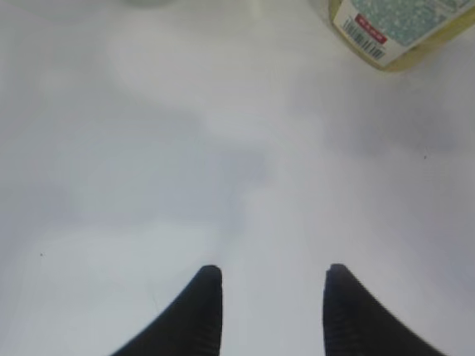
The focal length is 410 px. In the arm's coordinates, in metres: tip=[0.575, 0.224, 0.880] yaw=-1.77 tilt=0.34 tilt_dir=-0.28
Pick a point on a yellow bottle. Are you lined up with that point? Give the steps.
Yellow bottle: at (391, 33)
Where the gripper would land: (263, 235)
Gap right in the image ≈ 0.055 m
Gap up in the image ≈ 0.098 m
Image right, in the arm's axes = (cos(yaw), sin(yaw)) = (cos(-1.77), sin(-1.77)) = (-0.198, -0.980)
Image up, in the arm's axes = (-sin(yaw), cos(yaw)) = (0.980, -0.198)
Move = gap right × image right + gap up × image up = 0.055 × (-0.198, -0.980) + 0.098 × (0.980, -0.198) = (0.085, -0.073) m
Target = tip + move = (0.575, 0.224) + (0.085, -0.073) = (0.660, 0.151) m
Distance to move = √(0.085² + (-0.073)²) = 0.112 m
Lined up (within 0.02 m)? 0.112 ≥ 0.02, so no
